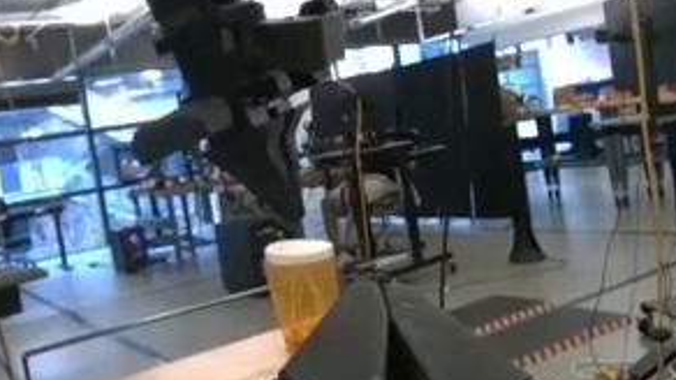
The orange bottle at (302,293) — depth (feet)? Answer: 1.6 ft
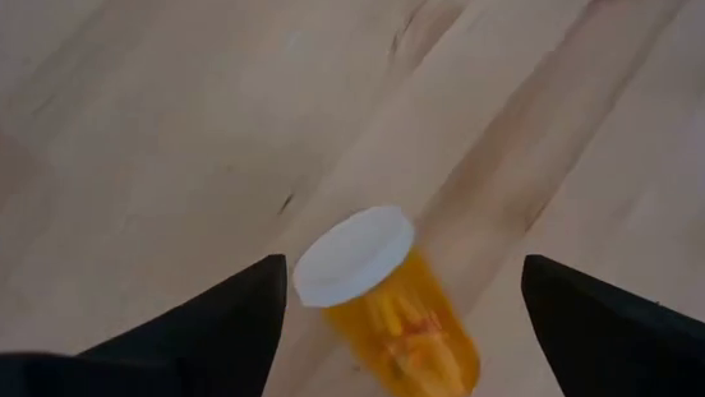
The spot at pixel (551,392) — depth (feet)? Answer: 0.7 ft
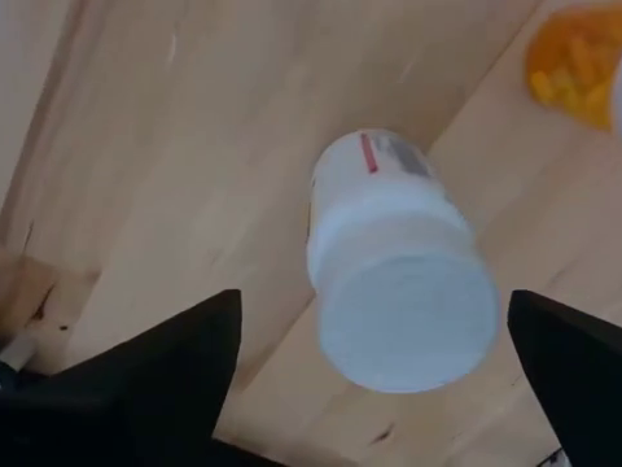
The orange bottle at (581,64) — depth (feet)? Answer: 0.4 ft
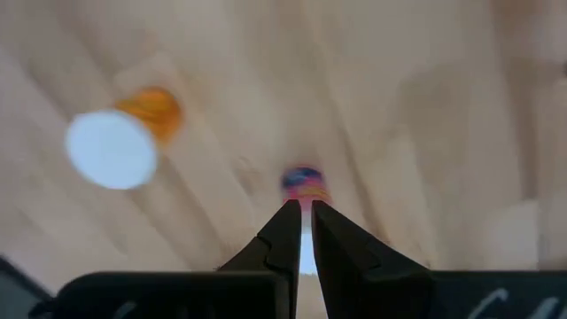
The orange white-capped bottle at (112,145) — depth (feet)? Answer: 0.5 ft
